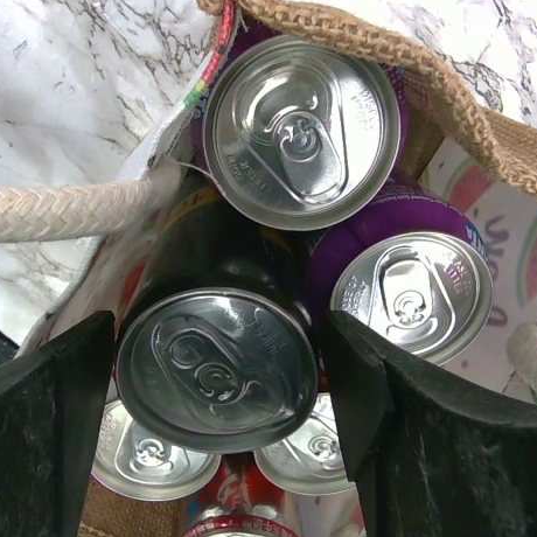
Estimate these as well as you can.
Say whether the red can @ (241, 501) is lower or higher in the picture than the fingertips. The red can @ (241, 501) is lower in the picture.
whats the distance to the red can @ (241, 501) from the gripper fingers I estimate 8.5 centimeters.
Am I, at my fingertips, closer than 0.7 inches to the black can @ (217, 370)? no
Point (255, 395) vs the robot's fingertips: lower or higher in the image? Point (255, 395) is lower in the image.
